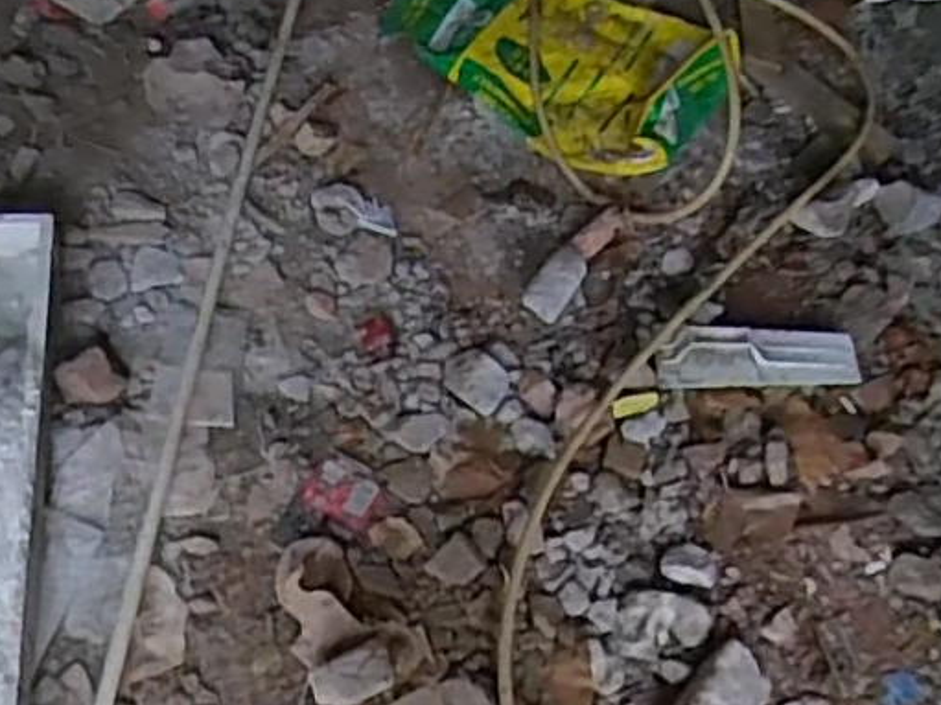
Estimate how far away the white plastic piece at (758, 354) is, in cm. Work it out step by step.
Edges: (657, 360), (857, 355)
Physical span ≈ 29.4 cm
Span in pixels = √((857 - 657)² + (360 - 355)²) = 200 px
Focal length ≈ 1070 px
Depth = focal length × physical span / span in pixels = 1070 × 29.4 / 200 = 157.3 cm
